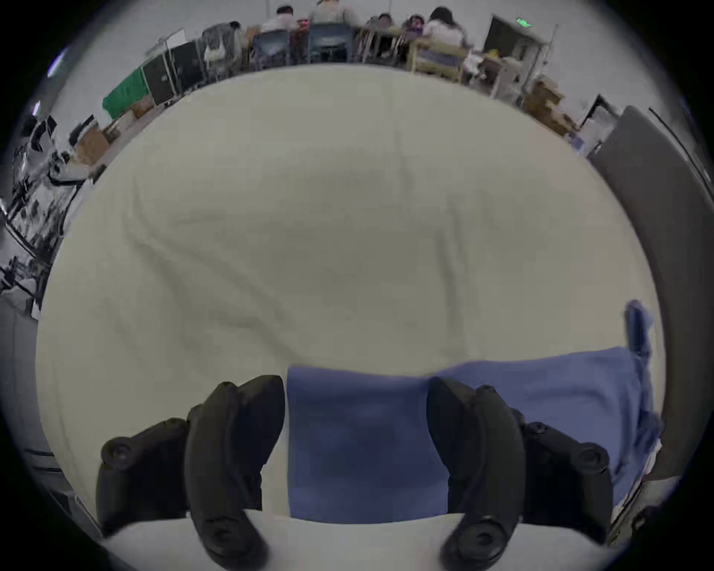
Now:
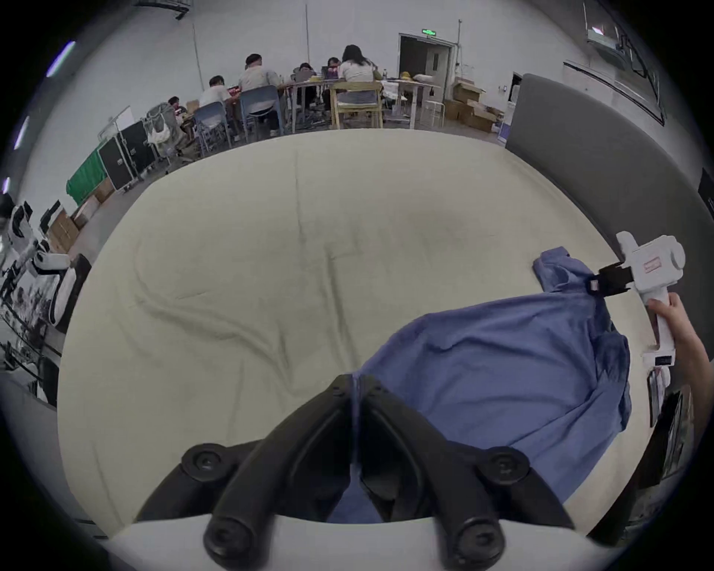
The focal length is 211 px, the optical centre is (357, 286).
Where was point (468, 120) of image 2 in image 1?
[545, 119]
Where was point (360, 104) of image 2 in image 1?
[440, 65]
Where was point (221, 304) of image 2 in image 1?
[232, 250]
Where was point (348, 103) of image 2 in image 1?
[427, 60]
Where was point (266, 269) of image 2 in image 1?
[333, 203]
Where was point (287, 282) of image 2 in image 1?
[375, 239]
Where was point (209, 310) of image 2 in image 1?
[209, 257]
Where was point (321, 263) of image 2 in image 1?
[439, 221]
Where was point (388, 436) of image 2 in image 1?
on the gripper
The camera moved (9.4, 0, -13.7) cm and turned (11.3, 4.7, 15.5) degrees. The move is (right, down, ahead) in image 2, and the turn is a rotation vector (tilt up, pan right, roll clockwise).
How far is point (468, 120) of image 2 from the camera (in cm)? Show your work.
Match in image 1: (545, 119)
Lens distortion: too large to triangulate
Depth ~ 334.8 cm
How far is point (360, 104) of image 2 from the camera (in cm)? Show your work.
Match in image 1: (440, 65)
Lens distortion: too large to triangulate
Depth ~ 178.1 cm
